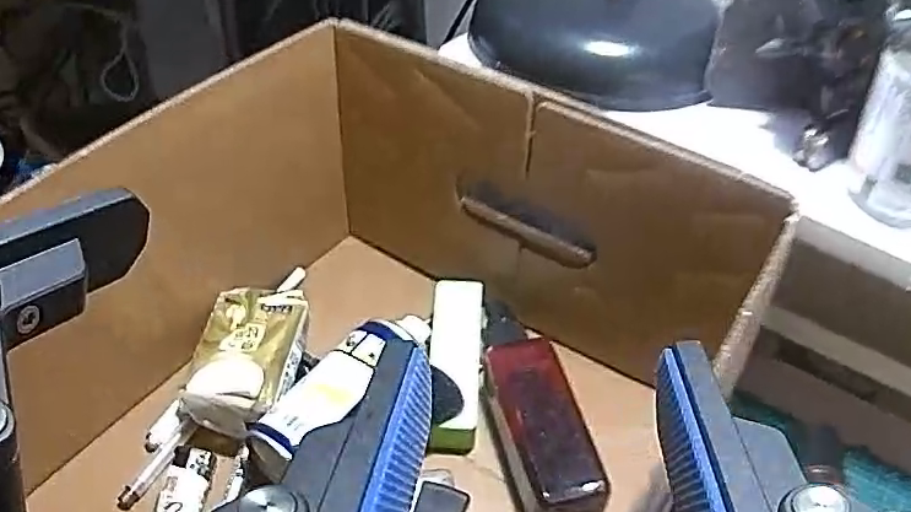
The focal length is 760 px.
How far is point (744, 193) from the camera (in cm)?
31.6
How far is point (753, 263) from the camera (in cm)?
32.9
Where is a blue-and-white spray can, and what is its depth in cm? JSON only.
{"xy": [319, 397], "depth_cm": 33.1}
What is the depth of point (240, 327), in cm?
36.8
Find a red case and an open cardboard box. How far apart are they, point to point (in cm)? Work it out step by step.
Red case: at (546, 427), depth ≈ 34.0 cm
Open cardboard box: at (619, 170), depth ≈ 34.6 cm
Offset across the image ≈ 12.5 cm
Depth offset = 34.6 − 34.0 = 0.6 cm
Straight-line distance = √(offset across the image² + depth offset²) = √(12.5² + 0.6²) = 12.5 cm
